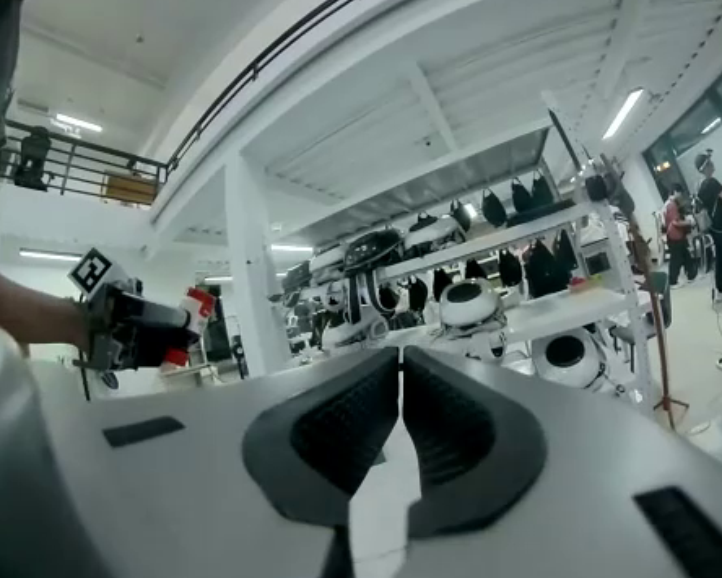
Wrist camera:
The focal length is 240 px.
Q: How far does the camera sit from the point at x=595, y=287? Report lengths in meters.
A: About 0.987m.
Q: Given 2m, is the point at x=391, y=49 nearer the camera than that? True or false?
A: True.
